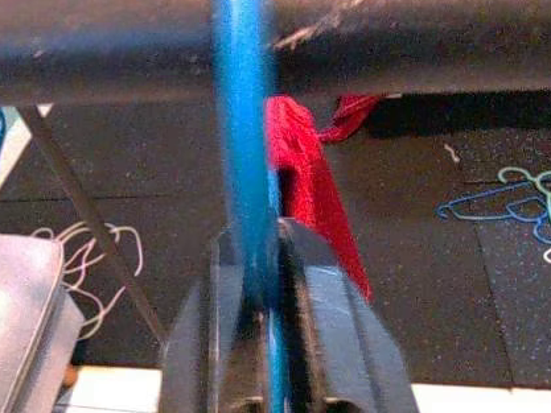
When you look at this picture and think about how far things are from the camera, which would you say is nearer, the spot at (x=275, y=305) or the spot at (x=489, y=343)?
Looks like the spot at (x=275, y=305).
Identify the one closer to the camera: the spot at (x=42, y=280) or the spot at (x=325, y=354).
It looks like the spot at (x=325, y=354) is nearer.
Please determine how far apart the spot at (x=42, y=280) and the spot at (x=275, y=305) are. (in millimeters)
Somewhere around 865 mm.
